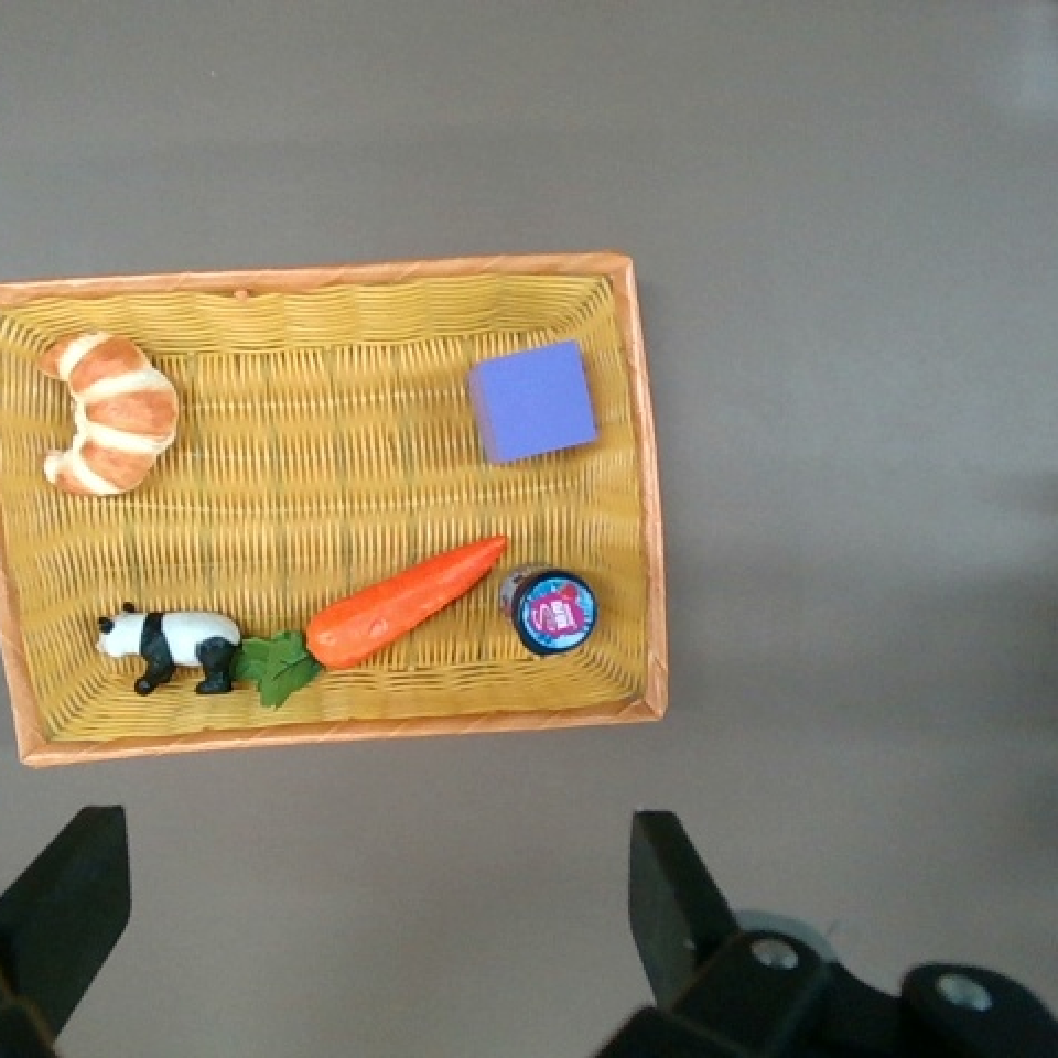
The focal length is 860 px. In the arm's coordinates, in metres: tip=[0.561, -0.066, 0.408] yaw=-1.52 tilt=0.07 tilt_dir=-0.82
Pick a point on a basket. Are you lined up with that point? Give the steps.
Basket: pixel (325, 463)
Spot straight below the gripper: (387, 611)
Gap right in the picture ≈ -0.039 m
Gap up in the picture ≈ 0.094 m
Picture right, in the arm's axes = (cos(yaw), sin(yaw)) = (cos(-1.52), sin(-1.52)) = (0.051, -0.999)
Picture up, in the arm's axes = (-sin(yaw), cos(yaw)) = (0.999, 0.051)
Move = gap right × picture right + gap up × picture up = -0.039 × (0.051, -0.999) + 0.094 × (0.999, 0.051) = (0.092, 0.044) m
New position = tip + move = (0.561, -0.066) + (0.092, 0.044) = (0.653, -0.022) m
Length of the move = √(0.092² + 0.044²) = 0.102 m
Lined up (within 0.02 m)? 0.102 ≥ 0.02, so no
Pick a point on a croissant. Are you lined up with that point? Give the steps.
Croissant: pixel (124, 397)
Spot straight below the gripper: (387, 611)
Gap right in the picture ≈ -0.152 m
Gap up in the picture ≈ 0.133 m
Picture right, in the arm's axes = (cos(yaw), sin(yaw)) = (cos(-1.52), sin(-1.52)) = (0.051, -0.999)
Picture up, in the arm's axes = (-sin(yaw), cos(yaw)) = (0.999, 0.051)
Move = gap right × picture right + gap up × picture up = -0.152 × (0.051, -0.999) + 0.133 × (0.999, 0.051) = (0.125, 0.159) m
New position = tip + move = (0.561, -0.066) + (0.125, 0.159) = (0.686, 0.093) m
Length of the move = √(0.125² + 0.159²) = 0.202 m
Lined up (within 0.02 m)? 0.202 ≥ 0.02, so no
